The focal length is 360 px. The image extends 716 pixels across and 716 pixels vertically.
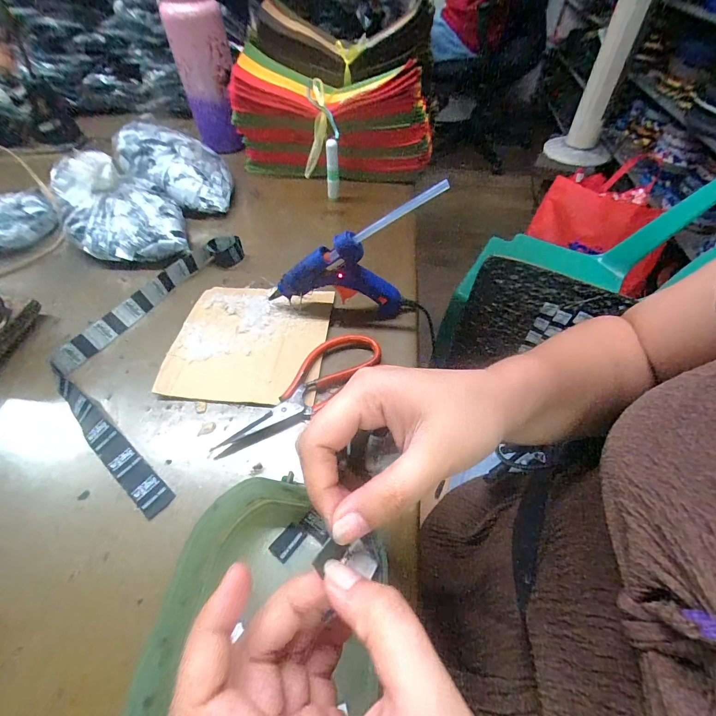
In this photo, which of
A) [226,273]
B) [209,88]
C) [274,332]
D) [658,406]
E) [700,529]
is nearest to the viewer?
[700,529]

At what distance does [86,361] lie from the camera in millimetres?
370

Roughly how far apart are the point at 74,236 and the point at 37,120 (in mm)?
403

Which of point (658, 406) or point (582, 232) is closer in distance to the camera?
point (658, 406)

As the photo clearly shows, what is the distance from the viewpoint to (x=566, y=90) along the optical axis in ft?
5.661

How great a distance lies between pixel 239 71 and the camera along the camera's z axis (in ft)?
1.638

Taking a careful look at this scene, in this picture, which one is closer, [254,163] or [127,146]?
[127,146]

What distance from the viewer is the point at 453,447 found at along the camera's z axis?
16.1 centimetres

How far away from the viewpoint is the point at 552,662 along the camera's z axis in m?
0.213

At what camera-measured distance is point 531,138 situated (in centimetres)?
179.6

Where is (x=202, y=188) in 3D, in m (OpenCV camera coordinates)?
(-0.225, -0.246, 0.521)

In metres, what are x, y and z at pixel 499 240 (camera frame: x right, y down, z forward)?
(0.373, -0.310, 0.945)

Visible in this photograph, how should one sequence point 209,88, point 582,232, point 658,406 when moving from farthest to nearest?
point 582,232, point 209,88, point 658,406

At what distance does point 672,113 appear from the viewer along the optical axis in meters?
1.395

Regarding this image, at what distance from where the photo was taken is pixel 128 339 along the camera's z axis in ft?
1.283

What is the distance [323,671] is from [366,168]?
24.24 inches

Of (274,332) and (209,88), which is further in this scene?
(209,88)

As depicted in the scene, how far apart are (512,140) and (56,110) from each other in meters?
2.090

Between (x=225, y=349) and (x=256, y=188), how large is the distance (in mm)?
337

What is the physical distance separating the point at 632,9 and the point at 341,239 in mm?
1893

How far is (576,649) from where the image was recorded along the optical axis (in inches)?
8.02

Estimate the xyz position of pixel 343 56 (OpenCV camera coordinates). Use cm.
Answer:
(-2.3, -46.4, 55.2)

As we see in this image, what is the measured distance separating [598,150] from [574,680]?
2086 mm
